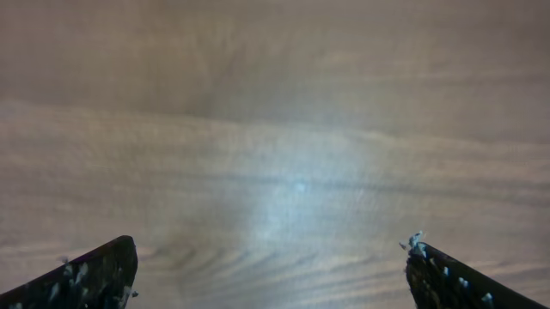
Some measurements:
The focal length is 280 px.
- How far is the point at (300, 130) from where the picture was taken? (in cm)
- 37.5 centimetres.
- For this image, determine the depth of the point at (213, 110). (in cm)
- 37.0 centimetres.
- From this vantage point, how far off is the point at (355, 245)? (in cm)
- 34.5 centimetres.
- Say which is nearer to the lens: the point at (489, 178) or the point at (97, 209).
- The point at (97, 209).
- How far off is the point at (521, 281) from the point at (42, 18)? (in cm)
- 72.6 centimetres.
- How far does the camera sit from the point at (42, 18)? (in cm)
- 37.9 centimetres.
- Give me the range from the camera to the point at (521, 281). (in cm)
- 35.5 centimetres.
